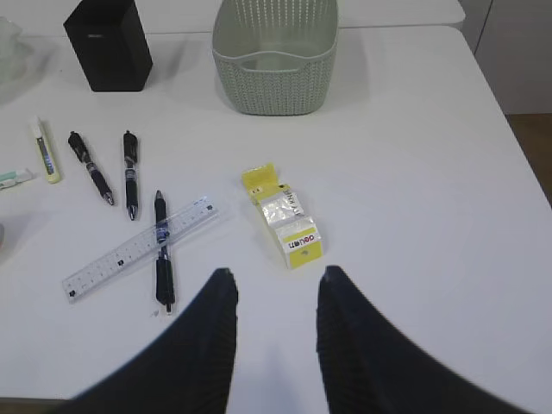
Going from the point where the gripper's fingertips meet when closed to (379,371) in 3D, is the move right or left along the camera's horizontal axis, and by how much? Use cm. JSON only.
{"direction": "right", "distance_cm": 1.8}

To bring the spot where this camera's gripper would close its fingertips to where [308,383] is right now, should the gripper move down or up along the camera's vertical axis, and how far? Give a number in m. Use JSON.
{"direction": "down", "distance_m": 0.129}

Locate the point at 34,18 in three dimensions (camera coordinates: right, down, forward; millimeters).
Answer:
(-438, -309, 767)

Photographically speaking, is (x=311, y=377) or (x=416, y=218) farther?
(x=416, y=218)

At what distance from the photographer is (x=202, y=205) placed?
440 millimetres

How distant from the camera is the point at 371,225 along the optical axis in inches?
17.14

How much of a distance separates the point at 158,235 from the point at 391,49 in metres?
0.444

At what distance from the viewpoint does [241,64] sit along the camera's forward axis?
0.486 m

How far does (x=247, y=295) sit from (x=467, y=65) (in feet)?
1.497

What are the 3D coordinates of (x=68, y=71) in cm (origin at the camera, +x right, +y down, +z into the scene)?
(-31.7, -18.1, 64.7)

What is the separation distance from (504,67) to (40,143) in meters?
1.378

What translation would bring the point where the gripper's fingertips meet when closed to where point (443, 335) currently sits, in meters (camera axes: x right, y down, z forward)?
(0.142, 0.097, 0.240)

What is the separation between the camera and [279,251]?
42.2 cm

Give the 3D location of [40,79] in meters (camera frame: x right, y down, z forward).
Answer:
(-0.353, -0.165, 0.635)

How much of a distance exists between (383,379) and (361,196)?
40.1cm

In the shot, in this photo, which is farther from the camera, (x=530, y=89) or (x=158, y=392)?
(x=530, y=89)

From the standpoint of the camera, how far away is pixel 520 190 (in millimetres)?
454

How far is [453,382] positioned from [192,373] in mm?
41

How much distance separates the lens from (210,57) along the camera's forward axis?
655 mm

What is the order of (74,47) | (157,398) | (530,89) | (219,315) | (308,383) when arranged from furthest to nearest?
(530,89)
(74,47)
(308,383)
(219,315)
(157,398)

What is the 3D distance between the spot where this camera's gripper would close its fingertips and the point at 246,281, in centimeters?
28.9

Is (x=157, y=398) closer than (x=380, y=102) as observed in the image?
Yes

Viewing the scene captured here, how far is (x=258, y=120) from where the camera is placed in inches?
21.72

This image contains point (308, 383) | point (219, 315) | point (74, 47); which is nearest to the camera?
point (219, 315)

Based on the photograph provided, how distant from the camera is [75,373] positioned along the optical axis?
0.355 metres

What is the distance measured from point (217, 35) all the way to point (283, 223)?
27.2cm

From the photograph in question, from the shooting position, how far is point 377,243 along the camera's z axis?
42.1 cm
